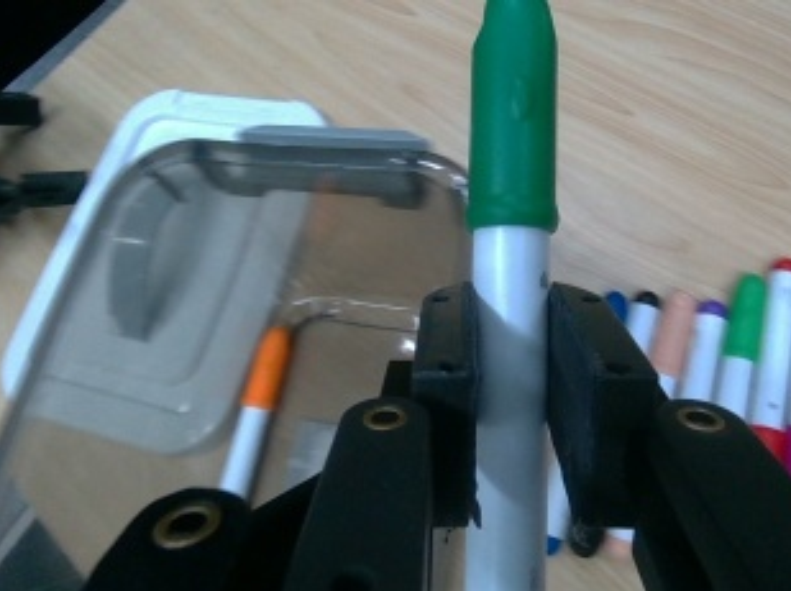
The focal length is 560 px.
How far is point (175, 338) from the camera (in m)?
0.338
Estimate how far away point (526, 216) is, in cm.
9.7
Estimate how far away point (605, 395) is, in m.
0.074
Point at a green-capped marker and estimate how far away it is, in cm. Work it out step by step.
Pixel: (513, 70)
Opposite edges: (472, 116), (554, 116)
Size in the image = 554 - 472 = 82 px
Physical size ≈ 1.5 cm
Distance = focal length × physical size / size in the image = 560 × 1.5 / 82 = 10.2 cm
